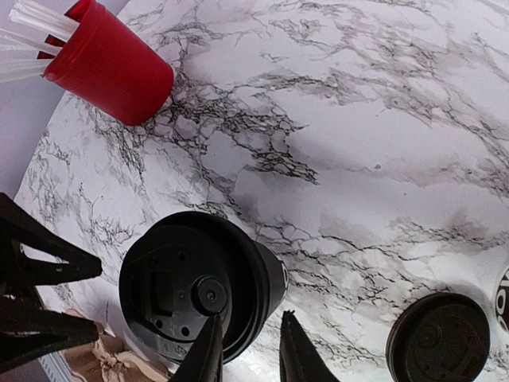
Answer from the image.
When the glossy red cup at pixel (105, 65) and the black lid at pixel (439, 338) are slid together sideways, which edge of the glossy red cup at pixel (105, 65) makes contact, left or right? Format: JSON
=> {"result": "right"}
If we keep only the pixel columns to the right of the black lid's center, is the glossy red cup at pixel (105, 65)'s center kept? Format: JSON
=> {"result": "no"}
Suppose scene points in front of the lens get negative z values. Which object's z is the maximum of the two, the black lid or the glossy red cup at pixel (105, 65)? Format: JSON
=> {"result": "the black lid"}
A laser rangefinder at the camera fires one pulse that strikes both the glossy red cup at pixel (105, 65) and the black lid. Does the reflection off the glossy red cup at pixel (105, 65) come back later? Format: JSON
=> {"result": "yes"}
